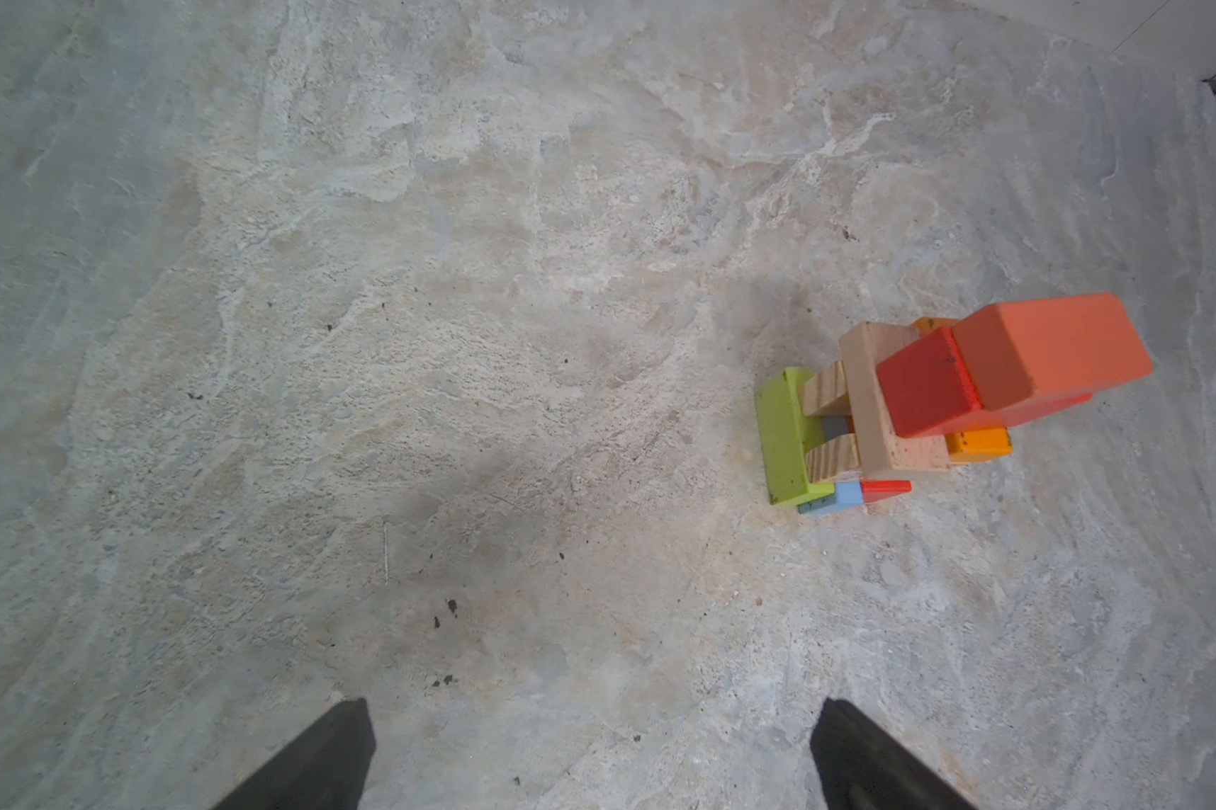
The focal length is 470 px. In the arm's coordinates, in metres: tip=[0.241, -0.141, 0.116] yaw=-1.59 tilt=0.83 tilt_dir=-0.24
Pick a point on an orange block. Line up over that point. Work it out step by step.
Orange block: at (1053, 349)
Spot straight below the gripper: (524, 678)
Error right in the image ≈ 0.146 m
Error up in the image ≈ 0.094 m
Image right, in the arm's axes = (cos(yaw), sin(yaw)) = (cos(-1.59), sin(-1.59)) = (-0.019, -1.000)
Image up, in the arm's axes = (-sin(yaw), cos(yaw)) = (1.000, -0.019)
Move = error right × image right + error up × image up = 0.146 × (-0.019, -1.000) + 0.094 × (1.000, -0.019) = (0.091, -0.148) m
Goal = tip + move = (0.241, -0.141) + (0.091, -0.148) = (0.332, -0.289) m
Distance to move = √(0.091² + (-0.148)²) = 0.174 m
Lined up already (within 0.02 m)? 0.174 ≥ 0.02, so no
